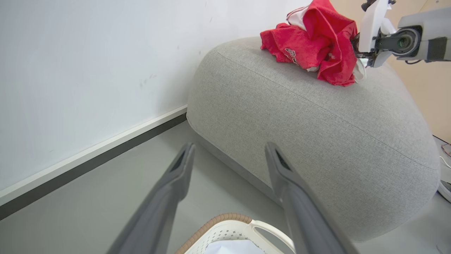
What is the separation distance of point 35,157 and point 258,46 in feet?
1.80

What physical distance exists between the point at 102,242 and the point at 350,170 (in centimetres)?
50.9

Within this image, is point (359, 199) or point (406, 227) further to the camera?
point (406, 227)

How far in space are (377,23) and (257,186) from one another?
16.21 inches

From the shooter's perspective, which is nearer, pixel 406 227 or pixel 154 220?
pixel 154 220

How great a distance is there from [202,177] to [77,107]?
1.163 ft

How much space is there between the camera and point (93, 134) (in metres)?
0.41

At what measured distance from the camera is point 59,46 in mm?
274

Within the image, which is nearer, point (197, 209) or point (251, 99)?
point (251, 99)

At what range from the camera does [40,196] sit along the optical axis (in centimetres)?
37.5

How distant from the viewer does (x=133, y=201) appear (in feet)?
1.40

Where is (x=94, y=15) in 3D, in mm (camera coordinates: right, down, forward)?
(-233, -209, 290)

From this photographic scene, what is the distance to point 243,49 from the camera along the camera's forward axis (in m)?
0.40

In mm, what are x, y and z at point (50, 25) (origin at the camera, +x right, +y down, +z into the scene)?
(-275, -171, 250)

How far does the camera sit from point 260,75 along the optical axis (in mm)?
358

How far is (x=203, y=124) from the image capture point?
0.47m

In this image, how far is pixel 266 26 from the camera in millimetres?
790
